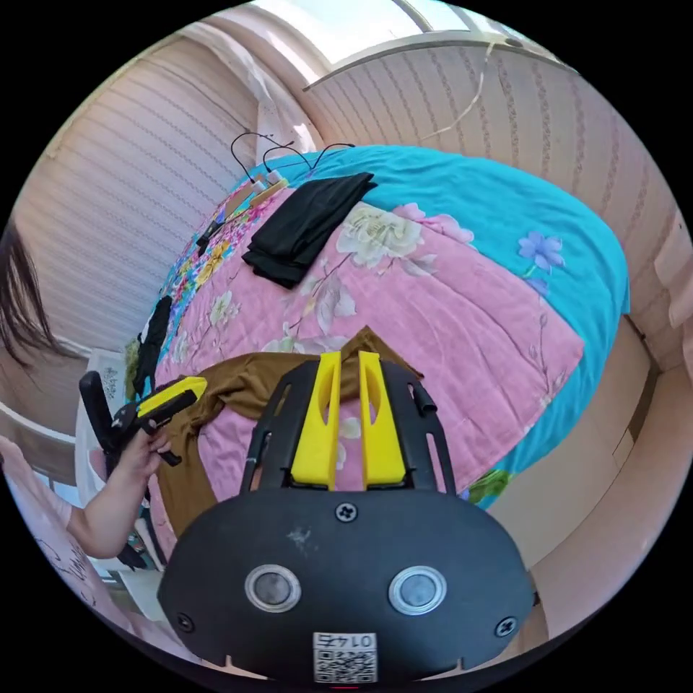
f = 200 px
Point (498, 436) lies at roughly 14.2 cm from the camera.
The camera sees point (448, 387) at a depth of 17.7 cm.
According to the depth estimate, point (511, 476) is 14.0 cm from the camera.
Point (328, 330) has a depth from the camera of 26.4 cm.
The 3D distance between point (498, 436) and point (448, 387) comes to 6.7 cm.
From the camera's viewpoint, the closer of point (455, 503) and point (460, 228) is point (455, 503).
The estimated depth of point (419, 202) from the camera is 26.4 cm.
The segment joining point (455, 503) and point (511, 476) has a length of 18.5 cm.
